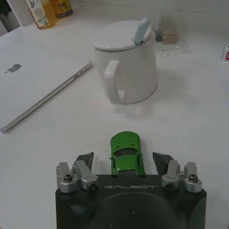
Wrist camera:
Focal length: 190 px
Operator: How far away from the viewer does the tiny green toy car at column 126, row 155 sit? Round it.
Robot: Looks like 21 centimetres.
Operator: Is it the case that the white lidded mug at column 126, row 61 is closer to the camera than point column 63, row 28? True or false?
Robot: true
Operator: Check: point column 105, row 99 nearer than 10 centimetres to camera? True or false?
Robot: false
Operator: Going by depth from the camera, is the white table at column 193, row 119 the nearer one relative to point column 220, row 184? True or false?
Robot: false
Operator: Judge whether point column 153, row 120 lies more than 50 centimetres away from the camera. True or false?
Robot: false
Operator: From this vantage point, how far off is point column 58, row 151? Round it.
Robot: The camera is 26 centimetres from point column 58, row 151.
